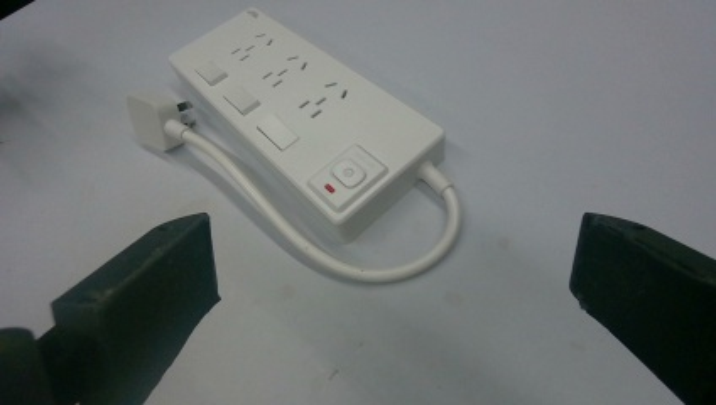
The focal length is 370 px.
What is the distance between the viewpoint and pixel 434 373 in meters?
0.168

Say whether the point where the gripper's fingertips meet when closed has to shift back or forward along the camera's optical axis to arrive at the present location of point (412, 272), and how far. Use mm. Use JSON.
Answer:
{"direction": "forward", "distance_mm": 78}

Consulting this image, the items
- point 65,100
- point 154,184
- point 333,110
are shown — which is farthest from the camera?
point 65,100

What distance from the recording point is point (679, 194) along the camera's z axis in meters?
0.197

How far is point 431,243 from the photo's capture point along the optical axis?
0.662 feet

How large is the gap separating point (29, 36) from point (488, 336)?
20.12 inches

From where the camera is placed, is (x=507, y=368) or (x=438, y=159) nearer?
(x=507, y=368)

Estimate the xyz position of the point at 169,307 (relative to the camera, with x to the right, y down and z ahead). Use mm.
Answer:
(-37, 21, 71)

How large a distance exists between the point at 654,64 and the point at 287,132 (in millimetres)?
250

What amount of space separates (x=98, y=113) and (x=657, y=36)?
433 millimetres

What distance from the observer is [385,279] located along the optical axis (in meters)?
0.190

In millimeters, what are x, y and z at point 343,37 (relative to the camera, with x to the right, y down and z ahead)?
(-11, -139, 307)

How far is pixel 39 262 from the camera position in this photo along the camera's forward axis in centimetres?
23.0

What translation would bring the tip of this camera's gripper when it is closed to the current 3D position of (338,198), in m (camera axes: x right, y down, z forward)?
(-0.018, -0.011, 0.081)

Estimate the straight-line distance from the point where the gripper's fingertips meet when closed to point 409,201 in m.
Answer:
0.108

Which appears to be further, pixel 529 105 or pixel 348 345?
pixel 529 105

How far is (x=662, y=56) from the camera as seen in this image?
0.818 feet

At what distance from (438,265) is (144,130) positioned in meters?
0.220

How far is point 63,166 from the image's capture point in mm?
274

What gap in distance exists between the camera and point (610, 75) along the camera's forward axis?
0.247m

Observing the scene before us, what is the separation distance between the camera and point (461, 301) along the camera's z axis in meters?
0.184

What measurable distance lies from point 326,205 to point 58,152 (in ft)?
0.774

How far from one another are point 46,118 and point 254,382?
0.965ft

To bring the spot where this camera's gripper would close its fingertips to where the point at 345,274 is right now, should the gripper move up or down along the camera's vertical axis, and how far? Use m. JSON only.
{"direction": "down", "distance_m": 0.029}

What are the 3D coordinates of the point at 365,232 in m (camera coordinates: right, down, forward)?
(0.005, 0.016, 0.211)

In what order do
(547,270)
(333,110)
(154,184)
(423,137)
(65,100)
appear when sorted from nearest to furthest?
(547,270) → (423,137) → (333,110) → (154,184) → (65,100)
